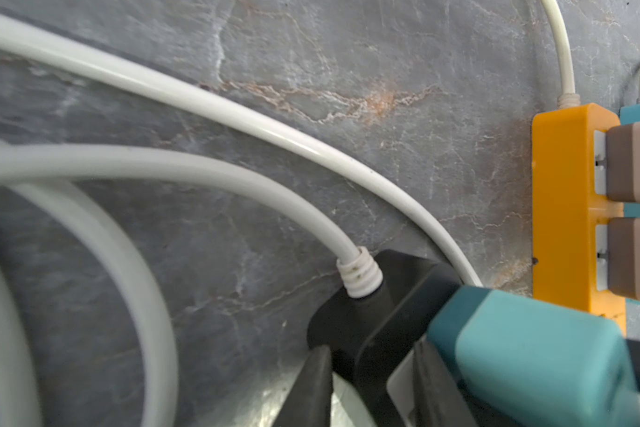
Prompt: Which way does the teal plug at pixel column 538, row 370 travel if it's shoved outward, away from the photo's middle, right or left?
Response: Right

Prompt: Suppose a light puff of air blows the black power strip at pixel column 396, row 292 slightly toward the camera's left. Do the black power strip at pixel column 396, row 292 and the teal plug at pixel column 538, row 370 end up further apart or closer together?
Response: Further apart

